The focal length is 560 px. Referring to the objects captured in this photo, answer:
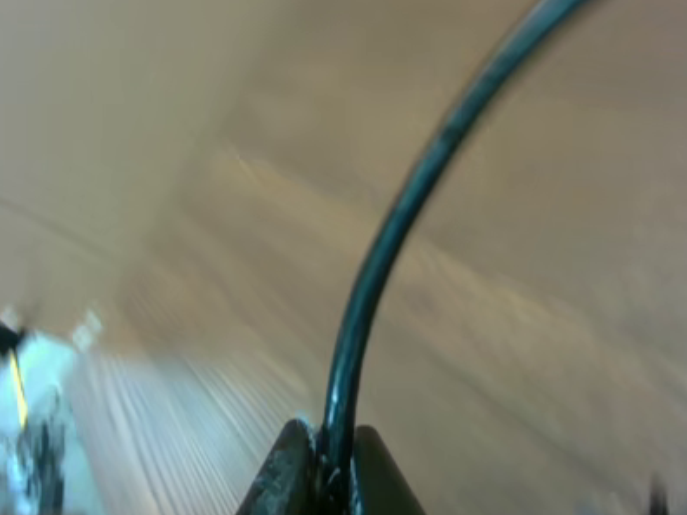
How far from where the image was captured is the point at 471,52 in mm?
579

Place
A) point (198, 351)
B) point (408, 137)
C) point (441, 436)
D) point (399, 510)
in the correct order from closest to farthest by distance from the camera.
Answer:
point (399, 510) < point (441, 436) < point (408, 137) < point (198, 351)

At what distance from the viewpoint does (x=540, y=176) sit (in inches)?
17.95

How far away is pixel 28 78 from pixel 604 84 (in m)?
0.650

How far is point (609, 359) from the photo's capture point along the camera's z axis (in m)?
0.358

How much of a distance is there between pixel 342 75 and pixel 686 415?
55.3 centimetres

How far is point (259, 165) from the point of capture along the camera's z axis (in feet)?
2.466

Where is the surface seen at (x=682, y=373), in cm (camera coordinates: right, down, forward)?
(19.9, 6.8, 32.9)

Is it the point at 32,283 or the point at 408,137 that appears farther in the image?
the point at 32,283

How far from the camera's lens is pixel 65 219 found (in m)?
0.774

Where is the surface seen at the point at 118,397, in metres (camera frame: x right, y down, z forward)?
(-0.284, 0.178, 0.714)

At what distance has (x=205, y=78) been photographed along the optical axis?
2.678 feet

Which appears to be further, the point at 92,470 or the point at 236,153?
the point at 236,153

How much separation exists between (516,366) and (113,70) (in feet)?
2.086

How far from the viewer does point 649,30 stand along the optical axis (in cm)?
45.0

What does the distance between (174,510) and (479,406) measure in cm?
33.8

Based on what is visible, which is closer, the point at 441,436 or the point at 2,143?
the point at 441,436

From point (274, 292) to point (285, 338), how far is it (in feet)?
0.210

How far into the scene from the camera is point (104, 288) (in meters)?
0.840

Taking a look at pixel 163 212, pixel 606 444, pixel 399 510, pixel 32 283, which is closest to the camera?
pixel 399 510

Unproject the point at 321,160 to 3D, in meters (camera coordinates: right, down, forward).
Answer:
(-0.026, -0.115, 0.664)

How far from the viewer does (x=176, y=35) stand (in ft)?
2.522

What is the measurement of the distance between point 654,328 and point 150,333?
1.950 feet
